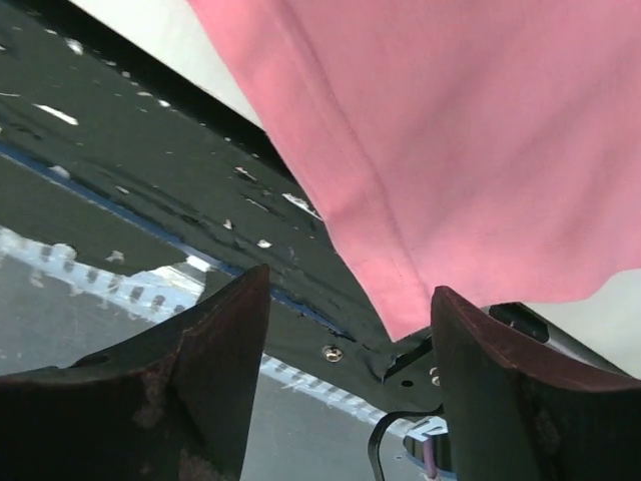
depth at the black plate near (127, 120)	6.3 inches
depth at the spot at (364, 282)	7.3 inches
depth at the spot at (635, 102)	4.8 inches
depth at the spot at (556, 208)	6.0 inches
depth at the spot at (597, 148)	5.3 inches
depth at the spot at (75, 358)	10.9 inches
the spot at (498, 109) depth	5.2 inches
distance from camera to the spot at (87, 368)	3.1 inches
